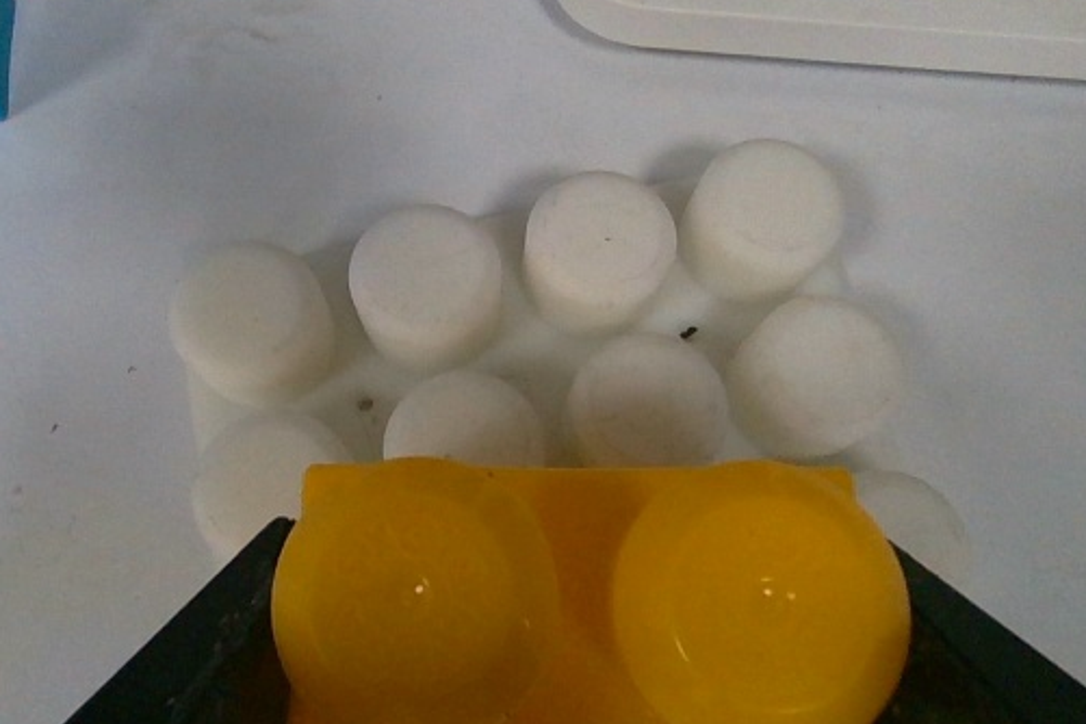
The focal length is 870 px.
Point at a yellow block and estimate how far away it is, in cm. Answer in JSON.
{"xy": [707, 612], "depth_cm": 7.4}
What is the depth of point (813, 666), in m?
0.073
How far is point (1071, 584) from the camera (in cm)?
16.4
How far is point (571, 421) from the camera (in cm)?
14.7
